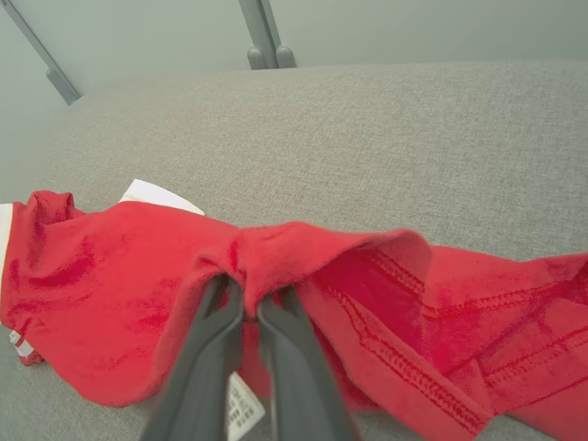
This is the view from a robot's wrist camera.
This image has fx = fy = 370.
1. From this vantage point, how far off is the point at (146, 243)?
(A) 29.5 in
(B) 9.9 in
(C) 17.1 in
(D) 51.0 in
B
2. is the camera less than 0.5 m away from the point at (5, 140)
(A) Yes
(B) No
B
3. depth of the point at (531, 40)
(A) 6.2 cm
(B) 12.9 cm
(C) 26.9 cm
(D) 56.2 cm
D
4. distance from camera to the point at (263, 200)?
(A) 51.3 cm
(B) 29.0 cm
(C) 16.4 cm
B
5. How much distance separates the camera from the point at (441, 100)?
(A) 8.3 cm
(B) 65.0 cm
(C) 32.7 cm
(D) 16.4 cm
C
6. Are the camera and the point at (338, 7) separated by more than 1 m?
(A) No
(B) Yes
A
